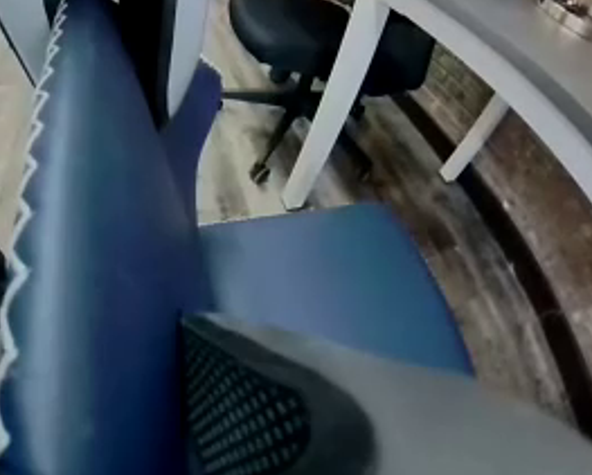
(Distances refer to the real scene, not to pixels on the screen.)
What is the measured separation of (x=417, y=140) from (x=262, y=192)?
784 millimetres

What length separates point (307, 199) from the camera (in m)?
1.128

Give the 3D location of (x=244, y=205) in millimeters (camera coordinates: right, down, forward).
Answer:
(-153, -93, 1051)

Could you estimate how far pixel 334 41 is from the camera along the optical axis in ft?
2.711

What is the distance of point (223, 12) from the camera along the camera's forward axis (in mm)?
1742

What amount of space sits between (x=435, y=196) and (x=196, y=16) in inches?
52.47

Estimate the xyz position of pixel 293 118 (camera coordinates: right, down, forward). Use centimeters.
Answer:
(0.9, -39.8, 115.1)

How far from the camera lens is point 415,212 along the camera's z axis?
1.266 metres

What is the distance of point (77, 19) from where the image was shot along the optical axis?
0.089 meters

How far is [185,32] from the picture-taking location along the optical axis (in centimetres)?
13.5

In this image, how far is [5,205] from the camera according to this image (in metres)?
0.746

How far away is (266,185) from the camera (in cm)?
111.9

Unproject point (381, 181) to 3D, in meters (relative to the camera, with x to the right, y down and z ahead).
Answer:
(0.309, -0.190, 1.289)

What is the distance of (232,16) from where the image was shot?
0.868 m

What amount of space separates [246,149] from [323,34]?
0.485 m

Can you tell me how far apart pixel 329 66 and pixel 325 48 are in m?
0.048

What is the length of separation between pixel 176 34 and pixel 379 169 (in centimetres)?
124.7
